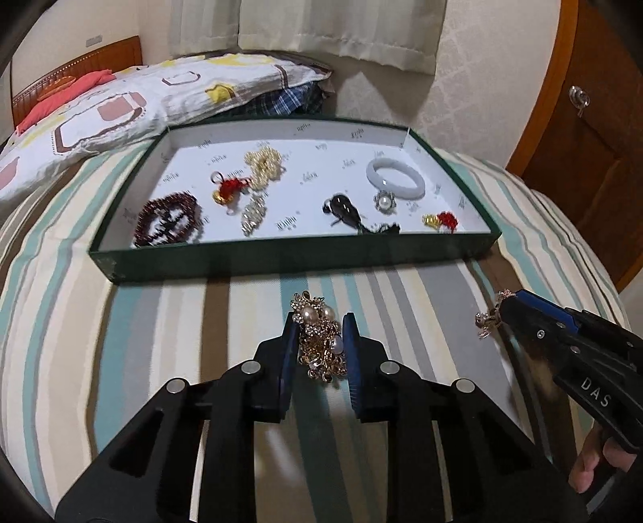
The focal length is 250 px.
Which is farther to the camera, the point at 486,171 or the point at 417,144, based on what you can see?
the point at 486,171

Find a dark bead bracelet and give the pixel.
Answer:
(169, 219)

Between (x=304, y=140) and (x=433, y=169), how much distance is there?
6.64 inches

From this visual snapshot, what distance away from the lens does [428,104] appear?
25.72 inches

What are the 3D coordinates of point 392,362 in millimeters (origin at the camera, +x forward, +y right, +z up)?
(81, 26, -37)

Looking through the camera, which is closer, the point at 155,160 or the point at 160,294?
the point at 160,294

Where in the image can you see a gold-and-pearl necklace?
[321,342]

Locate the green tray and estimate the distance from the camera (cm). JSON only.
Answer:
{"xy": [281, 259], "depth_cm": 15.3}

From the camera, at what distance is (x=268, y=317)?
144mm

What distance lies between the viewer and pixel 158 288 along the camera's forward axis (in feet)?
0.467

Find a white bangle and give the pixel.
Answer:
[395,177]

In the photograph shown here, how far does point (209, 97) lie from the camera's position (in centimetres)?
49.5

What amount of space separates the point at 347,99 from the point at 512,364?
967 millimetres

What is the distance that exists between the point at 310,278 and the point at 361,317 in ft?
0.141

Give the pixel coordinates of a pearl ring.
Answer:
(384,202)

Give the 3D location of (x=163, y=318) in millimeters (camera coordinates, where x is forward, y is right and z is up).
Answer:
(130, -99, -37)

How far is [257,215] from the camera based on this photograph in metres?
0.194

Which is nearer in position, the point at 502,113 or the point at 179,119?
the point at 179,119

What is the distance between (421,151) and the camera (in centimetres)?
28.6

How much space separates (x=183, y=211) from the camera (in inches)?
7.02

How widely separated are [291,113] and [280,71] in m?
0.168

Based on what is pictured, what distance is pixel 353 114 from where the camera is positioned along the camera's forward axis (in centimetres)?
83.4
